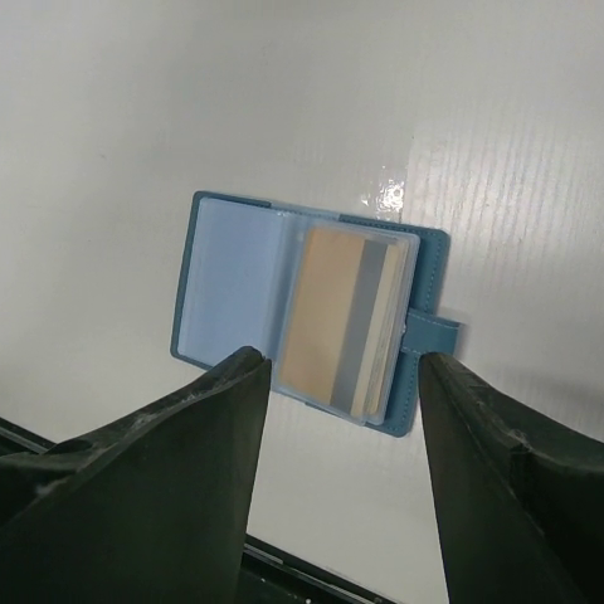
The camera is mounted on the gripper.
Along the approach axis only, how far from the fingertips to the card holder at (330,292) in cm? Tell me briefly.
Estimated 8.5 cm.

Looking at the image, how far left or right of the fingertips is the card holder in cm? Tell me briefly.
My estimate is 0.8 cm left.

